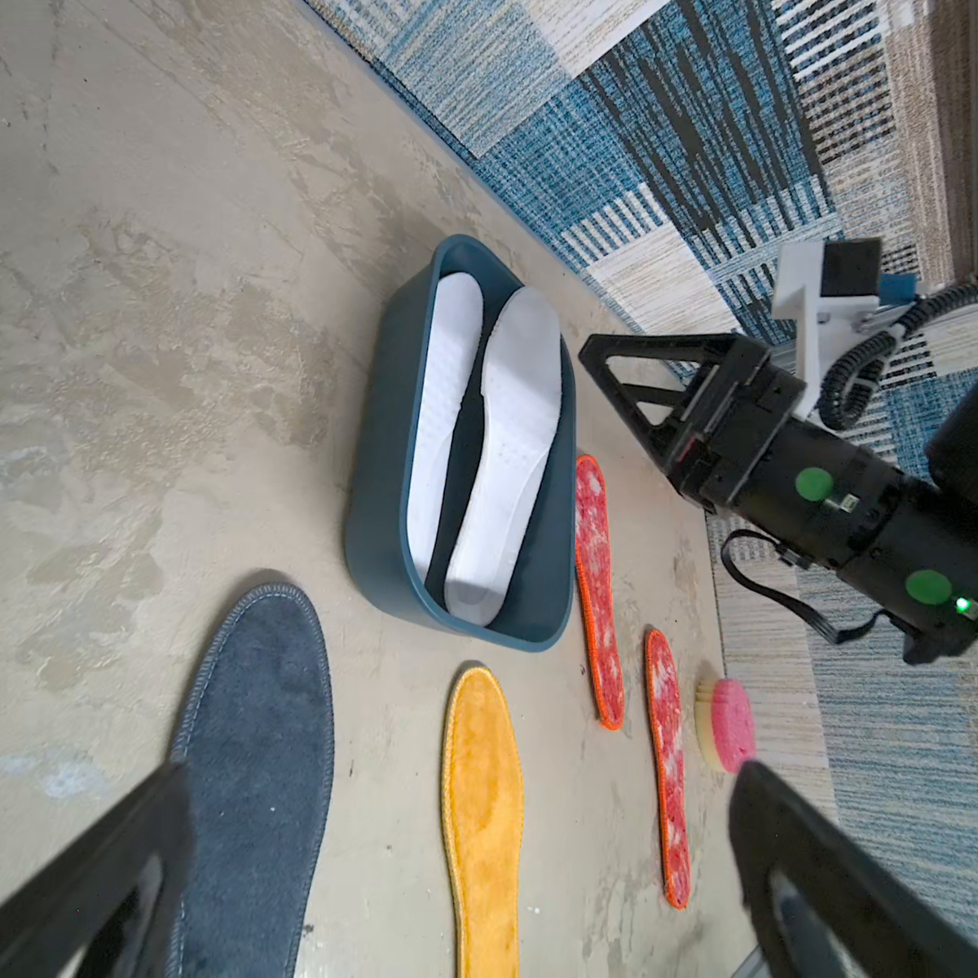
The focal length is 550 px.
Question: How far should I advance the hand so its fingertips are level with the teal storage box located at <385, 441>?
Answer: 22.3 centimetres from the fingertips.

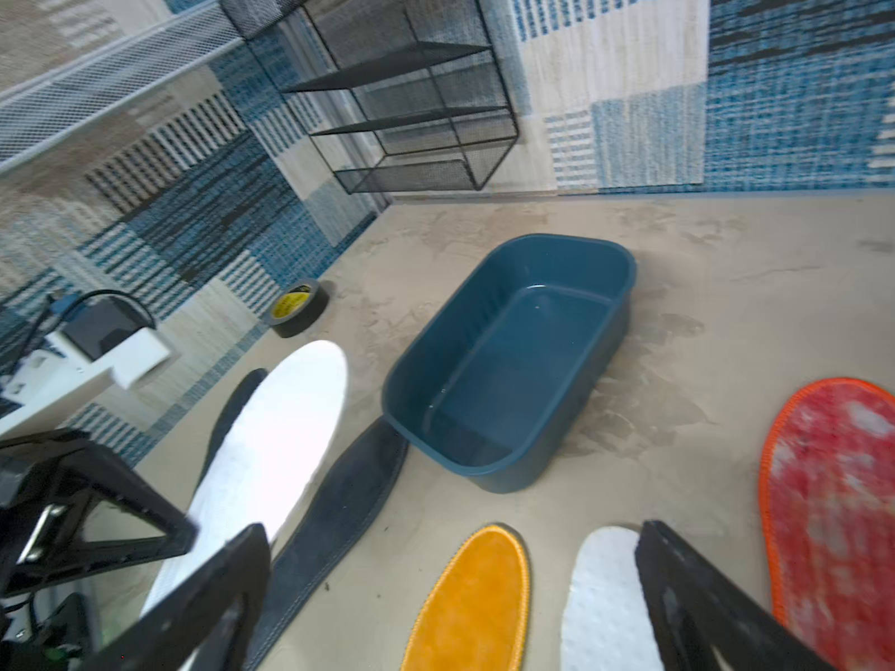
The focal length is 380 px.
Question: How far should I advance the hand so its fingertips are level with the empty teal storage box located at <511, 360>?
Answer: 28.1 centimetres from the fingertips.

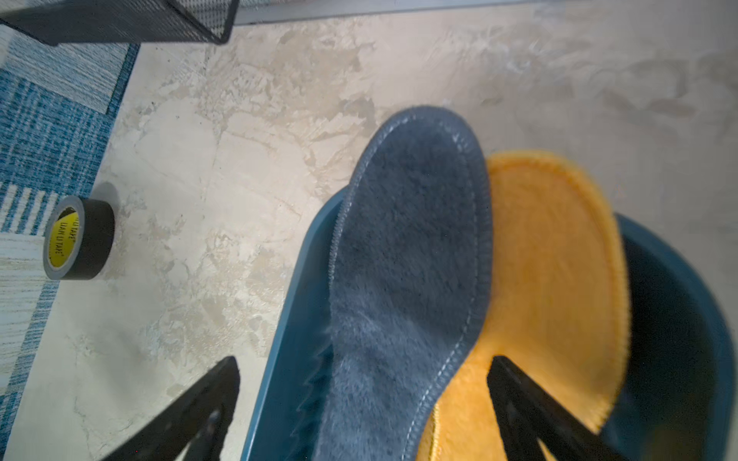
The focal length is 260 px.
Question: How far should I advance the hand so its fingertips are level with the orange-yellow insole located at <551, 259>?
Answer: 2.3 centimetres from the fingertips.

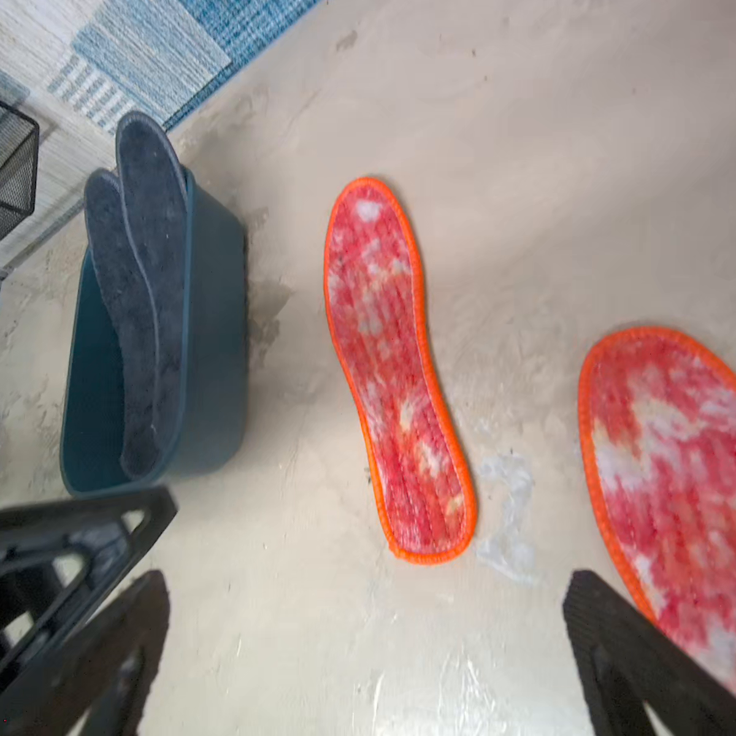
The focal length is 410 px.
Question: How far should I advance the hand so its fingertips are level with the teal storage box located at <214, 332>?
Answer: 22.4 centimetres from the fingertips.

